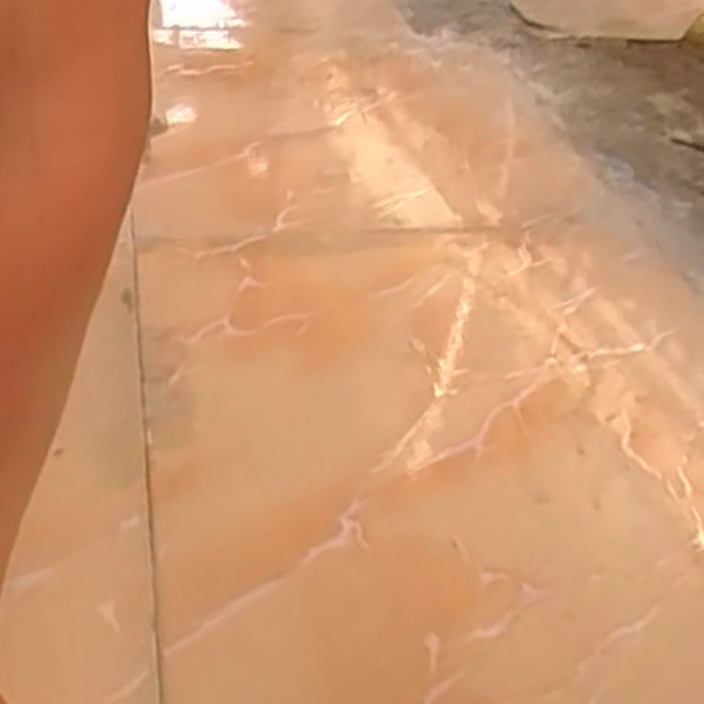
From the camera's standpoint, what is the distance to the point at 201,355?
0.600 meters

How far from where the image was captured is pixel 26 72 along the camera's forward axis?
232 mm

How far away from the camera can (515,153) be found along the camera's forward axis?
0.866m

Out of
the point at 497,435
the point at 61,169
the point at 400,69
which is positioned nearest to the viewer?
the point at 61,169

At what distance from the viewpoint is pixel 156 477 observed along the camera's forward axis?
524 mm

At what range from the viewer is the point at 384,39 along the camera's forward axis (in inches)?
41.15

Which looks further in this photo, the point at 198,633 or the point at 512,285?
the point at 512,285

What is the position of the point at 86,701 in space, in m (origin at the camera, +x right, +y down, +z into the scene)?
(-0.114, 0.149, 0.424)

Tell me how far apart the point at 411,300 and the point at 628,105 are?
1.534 ft

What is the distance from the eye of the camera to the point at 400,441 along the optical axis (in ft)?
1.851

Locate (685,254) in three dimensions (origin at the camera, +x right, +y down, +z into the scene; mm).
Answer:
(263, -78, 779)

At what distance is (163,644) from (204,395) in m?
0.166

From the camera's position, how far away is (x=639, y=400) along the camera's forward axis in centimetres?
61.8

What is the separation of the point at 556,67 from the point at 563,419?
58.1cm

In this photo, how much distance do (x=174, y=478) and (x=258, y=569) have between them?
73 millimetres

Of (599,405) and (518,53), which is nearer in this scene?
(599,405)

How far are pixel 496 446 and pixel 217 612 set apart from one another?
0.197 meters

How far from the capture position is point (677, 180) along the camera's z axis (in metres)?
0.874

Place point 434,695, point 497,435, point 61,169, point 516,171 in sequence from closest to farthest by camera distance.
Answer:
point 61,169 < point 434,695 < point 497,435 < point 516,171

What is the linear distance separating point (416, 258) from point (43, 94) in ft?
1.644

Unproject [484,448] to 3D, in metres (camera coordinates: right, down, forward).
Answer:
(0.077, 0.055, 0.576)

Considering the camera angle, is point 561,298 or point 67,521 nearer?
point 67,521

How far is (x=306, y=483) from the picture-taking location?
0.537 meters
